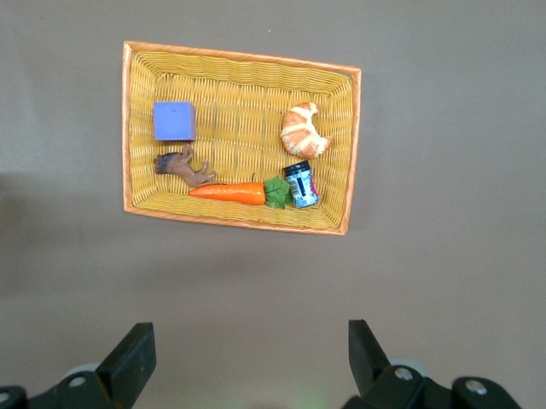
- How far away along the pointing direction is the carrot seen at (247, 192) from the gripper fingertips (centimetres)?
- roughly 44.3 cm
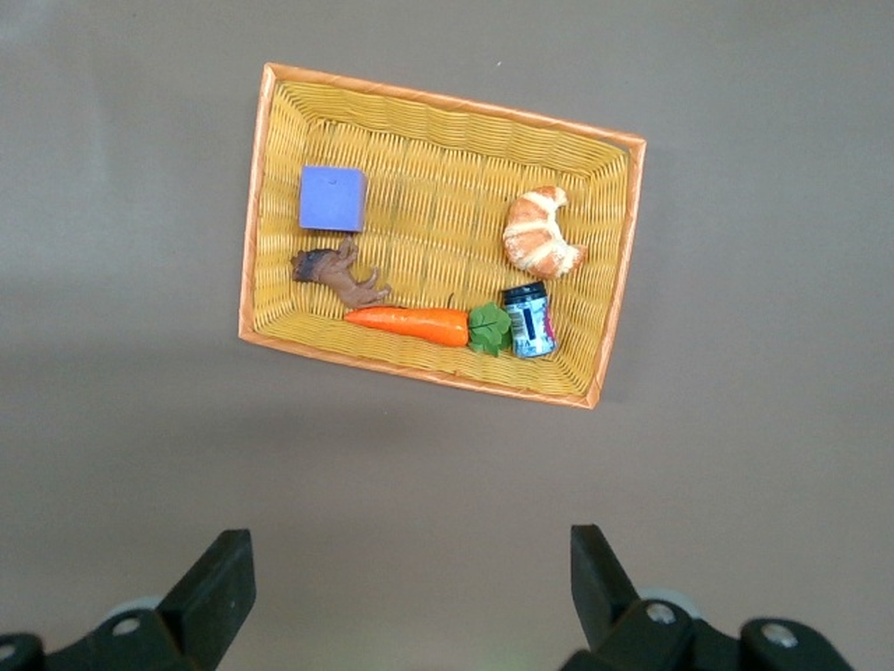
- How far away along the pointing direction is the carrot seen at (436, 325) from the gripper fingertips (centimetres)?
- roughly 44.2 cm
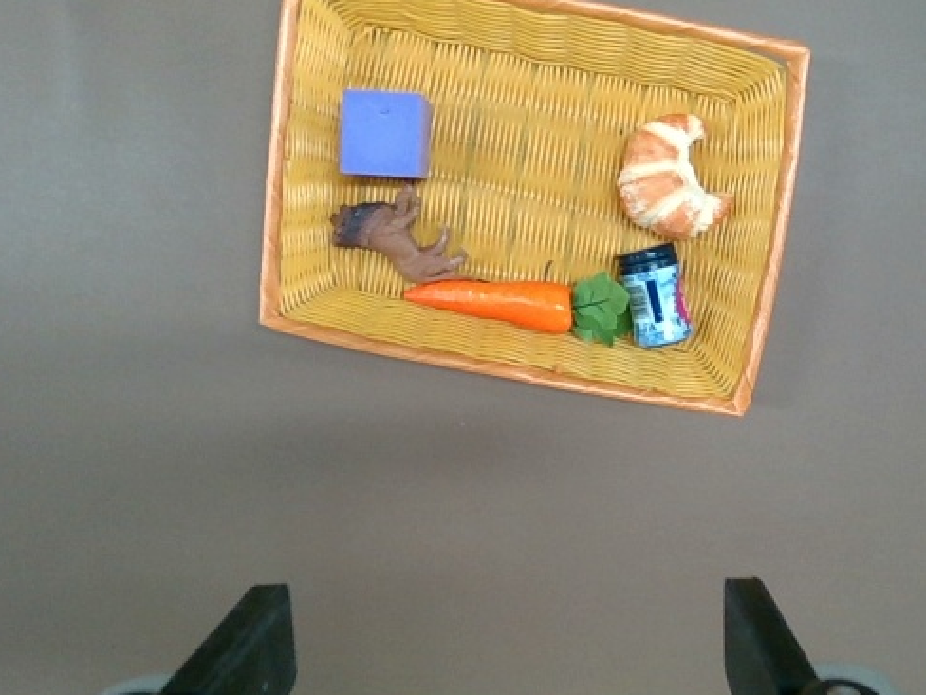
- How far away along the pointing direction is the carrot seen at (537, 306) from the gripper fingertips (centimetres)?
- roughly 44.1 cm
